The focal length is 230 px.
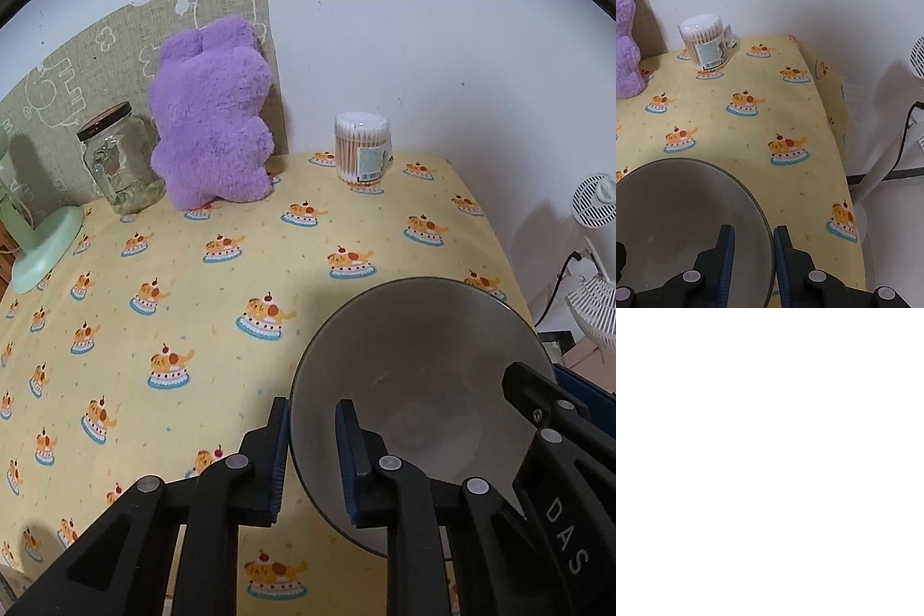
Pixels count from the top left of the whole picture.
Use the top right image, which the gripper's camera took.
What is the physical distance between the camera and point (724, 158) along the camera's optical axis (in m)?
0.220

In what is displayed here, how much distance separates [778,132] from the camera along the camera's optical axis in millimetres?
233

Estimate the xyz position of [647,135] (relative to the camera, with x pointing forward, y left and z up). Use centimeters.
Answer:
(24.2, 14.5, 2.5)

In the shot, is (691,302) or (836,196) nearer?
(691,302)

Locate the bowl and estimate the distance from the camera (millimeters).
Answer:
[680, 218], 150 millimeters

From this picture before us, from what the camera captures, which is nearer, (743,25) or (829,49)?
(743,25)

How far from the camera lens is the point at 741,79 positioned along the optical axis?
0.280 m

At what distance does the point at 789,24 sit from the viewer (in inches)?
13.42

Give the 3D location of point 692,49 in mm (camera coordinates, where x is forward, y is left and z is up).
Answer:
(268, 100, 141)

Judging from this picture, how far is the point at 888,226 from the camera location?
2.835 feet

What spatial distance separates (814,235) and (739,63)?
0.244 meters

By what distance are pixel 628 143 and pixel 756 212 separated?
20.7 centimetres

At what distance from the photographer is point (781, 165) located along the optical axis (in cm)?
21.3

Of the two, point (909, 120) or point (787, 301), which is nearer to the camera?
point (787, 301)

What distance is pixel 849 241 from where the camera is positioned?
0.577ft

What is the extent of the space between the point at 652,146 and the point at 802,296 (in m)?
0.225

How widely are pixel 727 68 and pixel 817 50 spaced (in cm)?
18.9

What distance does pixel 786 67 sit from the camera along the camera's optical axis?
0.955ft
